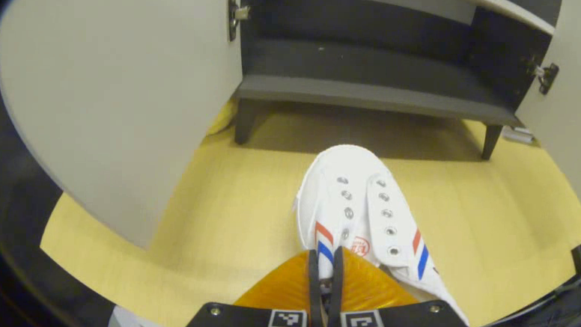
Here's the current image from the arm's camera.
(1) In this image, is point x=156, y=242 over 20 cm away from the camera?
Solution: yep
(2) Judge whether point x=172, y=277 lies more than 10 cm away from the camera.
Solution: yep
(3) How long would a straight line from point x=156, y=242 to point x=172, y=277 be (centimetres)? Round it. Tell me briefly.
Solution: About 5 cm apart.
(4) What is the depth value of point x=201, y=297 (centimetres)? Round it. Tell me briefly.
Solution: Roughly 21 cm.
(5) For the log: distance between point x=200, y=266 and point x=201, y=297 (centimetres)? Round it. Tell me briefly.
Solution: 4 cm
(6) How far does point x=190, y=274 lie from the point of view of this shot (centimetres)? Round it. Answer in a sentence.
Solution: I'd estimate 22 cm.
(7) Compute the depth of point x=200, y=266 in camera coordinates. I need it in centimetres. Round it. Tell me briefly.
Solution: Roughly 23 cm.
